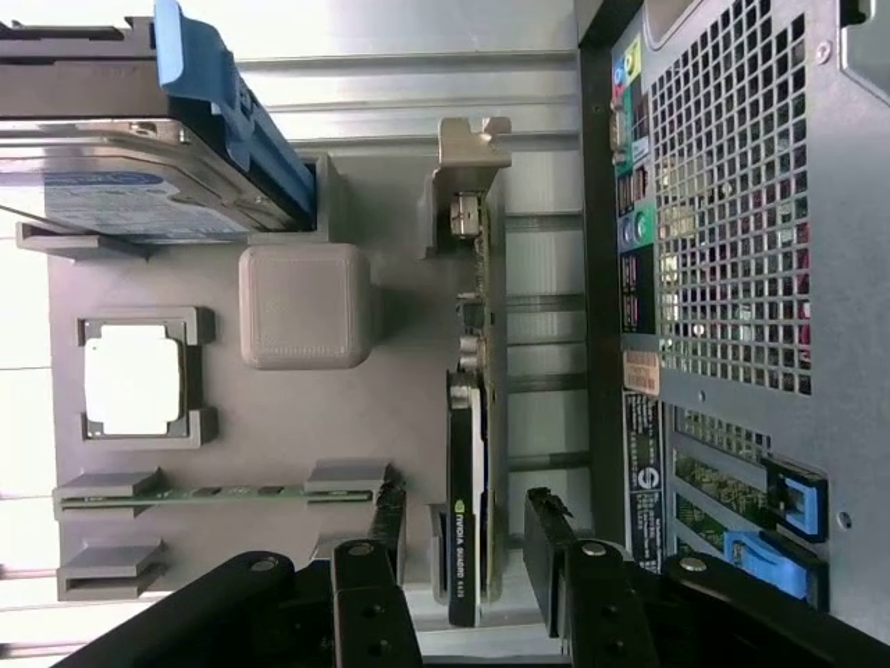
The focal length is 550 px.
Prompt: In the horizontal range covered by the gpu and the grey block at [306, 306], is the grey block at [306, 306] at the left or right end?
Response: Left.

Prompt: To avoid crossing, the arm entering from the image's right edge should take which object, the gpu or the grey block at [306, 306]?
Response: The gpu.

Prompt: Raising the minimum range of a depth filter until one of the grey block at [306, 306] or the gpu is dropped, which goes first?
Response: The grey block.

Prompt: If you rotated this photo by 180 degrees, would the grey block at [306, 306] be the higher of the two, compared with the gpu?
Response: No.

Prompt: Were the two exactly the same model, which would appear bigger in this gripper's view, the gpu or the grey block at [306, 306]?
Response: The grey block.

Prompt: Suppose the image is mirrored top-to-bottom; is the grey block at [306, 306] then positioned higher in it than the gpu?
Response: No.

